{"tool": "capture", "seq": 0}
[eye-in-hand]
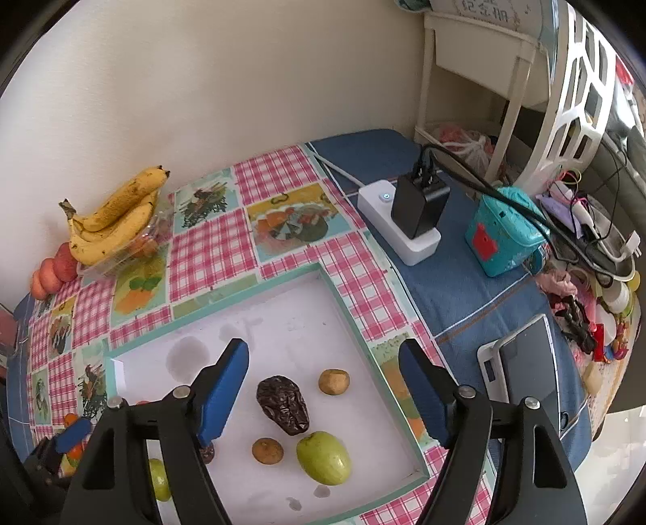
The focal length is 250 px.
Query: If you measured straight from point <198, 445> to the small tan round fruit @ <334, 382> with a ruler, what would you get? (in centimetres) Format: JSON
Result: {"value_cm": 15.5}
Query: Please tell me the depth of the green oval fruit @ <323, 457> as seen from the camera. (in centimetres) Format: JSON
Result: {"value_cm": 15.3}
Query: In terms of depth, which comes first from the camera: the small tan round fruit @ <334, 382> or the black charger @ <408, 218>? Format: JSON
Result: {"value": "small tan round fruit"}
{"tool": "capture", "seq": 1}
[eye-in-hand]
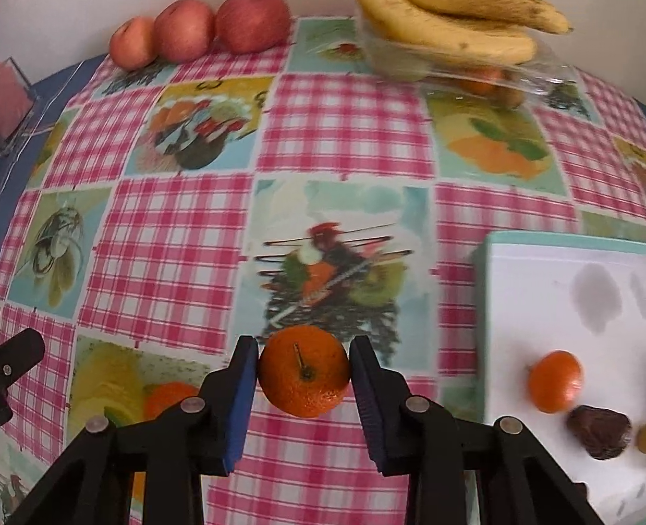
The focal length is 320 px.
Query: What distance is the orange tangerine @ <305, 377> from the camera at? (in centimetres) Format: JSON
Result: {"value_cm": 10.7}
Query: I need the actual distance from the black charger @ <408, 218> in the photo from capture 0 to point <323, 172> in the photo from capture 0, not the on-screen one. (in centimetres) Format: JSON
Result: {"value_cm": 18.4}
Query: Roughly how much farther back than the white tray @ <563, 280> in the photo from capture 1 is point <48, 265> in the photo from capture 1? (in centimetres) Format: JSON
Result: {"value_cm": 2.8}
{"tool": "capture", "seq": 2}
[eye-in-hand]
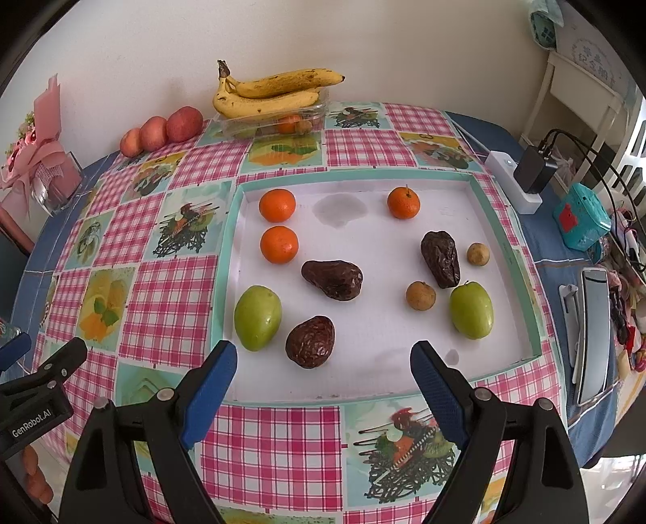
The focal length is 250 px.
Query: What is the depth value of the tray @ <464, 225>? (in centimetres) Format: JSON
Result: {"value_cm": 25.5}
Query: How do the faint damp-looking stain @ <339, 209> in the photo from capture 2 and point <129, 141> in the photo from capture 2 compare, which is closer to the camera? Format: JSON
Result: {"value": "faint damp-looking stain @ <339, 209> in the photo from capture 2"}
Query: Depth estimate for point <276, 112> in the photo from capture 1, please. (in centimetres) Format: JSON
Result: {"value_cm": 23.7}
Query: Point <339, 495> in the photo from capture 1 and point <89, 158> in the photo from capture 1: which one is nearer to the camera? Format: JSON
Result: {"value": "point <339, 495> in the photo from capture 1"}
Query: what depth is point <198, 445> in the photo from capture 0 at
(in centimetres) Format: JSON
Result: {"value_cm": 5.3}
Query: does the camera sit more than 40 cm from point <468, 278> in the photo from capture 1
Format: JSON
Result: {"value": false}
